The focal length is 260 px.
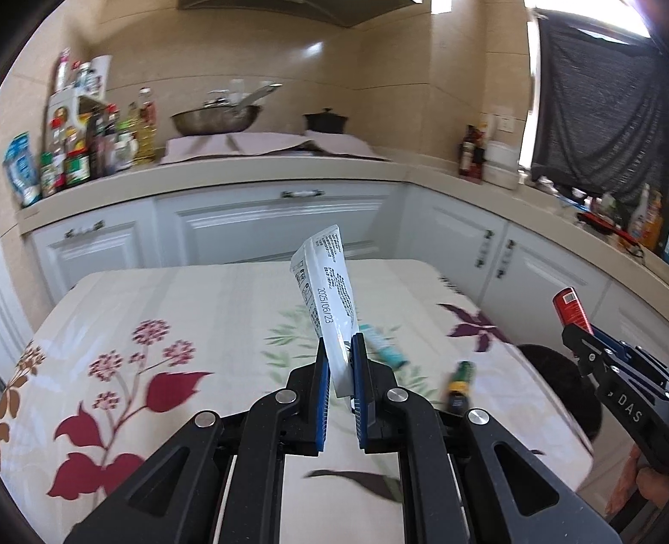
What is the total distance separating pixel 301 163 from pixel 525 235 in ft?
2.047

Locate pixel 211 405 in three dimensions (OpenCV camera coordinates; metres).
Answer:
(-0.121, 0.129, 0.212)

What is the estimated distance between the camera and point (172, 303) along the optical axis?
1.126 ft

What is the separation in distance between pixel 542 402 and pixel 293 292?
0.395 metres

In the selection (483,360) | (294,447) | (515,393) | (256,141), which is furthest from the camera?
(256,141)

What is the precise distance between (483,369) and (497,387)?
31 mm

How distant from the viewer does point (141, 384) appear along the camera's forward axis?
0.691ft

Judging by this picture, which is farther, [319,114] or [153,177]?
[319,114]

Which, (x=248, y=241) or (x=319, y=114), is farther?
(x=319, y=114)

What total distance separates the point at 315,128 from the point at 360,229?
0.441m

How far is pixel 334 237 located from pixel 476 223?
70.8 cm

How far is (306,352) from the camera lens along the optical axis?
0.963 ft

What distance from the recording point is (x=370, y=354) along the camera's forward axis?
0.983 feet

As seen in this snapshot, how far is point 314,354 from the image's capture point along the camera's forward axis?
29.3 cm

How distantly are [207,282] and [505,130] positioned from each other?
53.44 inches

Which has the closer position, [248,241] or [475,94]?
[248,241]

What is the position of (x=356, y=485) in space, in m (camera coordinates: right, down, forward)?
(0.016, 0.171, 0.160)

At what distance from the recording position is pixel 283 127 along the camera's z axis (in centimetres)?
107.3

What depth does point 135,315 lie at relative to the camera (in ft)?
1.003

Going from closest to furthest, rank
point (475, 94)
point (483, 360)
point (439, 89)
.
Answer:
point (483, 360)
point (439, 89)
point (475, 94)

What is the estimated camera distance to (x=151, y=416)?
0.182 m

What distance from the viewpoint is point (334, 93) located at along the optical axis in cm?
110.8

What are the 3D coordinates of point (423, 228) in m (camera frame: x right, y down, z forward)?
(0.308, -0.152, 0.868)
